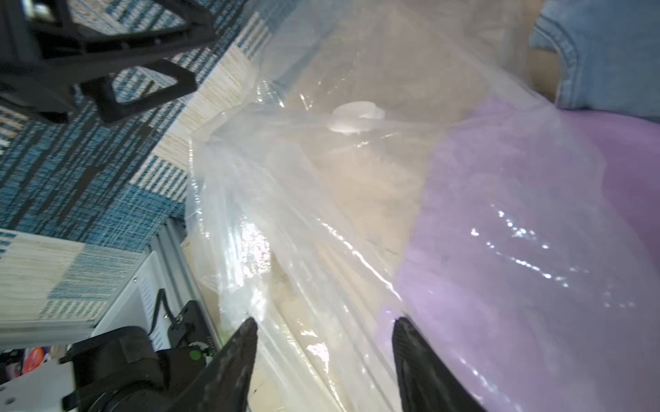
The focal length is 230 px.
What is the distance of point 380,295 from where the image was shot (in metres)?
0.264

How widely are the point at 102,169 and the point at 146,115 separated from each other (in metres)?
0.119

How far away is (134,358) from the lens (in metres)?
0.254

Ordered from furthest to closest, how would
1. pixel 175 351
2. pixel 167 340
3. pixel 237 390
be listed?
pixel 167 340
pixel 175 351
pixel 237 390

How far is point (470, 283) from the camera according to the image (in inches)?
8.97

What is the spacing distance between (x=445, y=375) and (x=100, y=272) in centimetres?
68.1

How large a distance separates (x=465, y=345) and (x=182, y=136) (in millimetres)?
550

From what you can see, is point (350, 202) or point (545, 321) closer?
point (545, 321)

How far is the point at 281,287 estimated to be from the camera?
32.8cm

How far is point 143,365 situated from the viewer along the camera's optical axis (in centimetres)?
25.2

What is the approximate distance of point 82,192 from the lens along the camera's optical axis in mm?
412

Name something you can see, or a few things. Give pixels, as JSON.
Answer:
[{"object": "lilac trousers", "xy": [535, 232]}]

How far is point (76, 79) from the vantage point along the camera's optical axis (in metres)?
0.102

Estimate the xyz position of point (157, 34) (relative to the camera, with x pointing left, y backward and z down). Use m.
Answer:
(0.084, -0.115, -0.079)

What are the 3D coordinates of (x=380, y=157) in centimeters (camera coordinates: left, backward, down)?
(-7.5, -32.4, -6.2)

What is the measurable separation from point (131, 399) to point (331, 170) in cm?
33.2

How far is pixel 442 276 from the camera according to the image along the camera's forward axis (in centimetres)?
24.0

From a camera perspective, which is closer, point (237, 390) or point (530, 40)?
point (237, 390)
